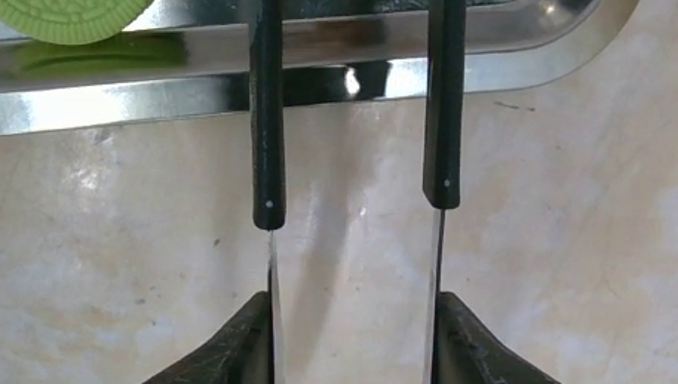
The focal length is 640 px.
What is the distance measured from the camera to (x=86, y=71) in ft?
0.507

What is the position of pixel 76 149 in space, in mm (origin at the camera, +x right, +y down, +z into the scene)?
(-67, -11, 169)

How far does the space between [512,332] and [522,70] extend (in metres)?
0.094

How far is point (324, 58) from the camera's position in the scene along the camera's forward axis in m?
0.161

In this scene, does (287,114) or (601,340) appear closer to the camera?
(287,114)

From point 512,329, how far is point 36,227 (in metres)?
0.150

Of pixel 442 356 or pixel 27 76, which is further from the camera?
pixel 27 76

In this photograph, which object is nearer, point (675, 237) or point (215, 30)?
point (215, 30)

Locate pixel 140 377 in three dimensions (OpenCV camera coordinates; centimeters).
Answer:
(-6.1, 5.7, 19.8)

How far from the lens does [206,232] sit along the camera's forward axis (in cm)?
18.3

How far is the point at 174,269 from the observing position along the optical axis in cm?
18.6

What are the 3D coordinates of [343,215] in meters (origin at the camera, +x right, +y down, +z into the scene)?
(0.002, 0.007, 0.188)

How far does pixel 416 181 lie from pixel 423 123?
0.017m

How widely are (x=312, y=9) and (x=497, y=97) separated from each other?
5.8 centimetres

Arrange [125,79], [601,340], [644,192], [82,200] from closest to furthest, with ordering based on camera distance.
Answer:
[125,79] → [82,200] → [644,192] → [601,340]

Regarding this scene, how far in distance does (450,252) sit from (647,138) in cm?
7.0

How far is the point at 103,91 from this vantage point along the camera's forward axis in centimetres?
15.3

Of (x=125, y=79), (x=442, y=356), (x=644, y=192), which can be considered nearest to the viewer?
(x=442, y=356)

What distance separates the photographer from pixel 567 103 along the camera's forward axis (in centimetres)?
18.4

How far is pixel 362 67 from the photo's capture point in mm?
161

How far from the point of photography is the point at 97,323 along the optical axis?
0.189m

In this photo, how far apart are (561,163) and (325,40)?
0.082 metres

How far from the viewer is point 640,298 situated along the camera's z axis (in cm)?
21.7
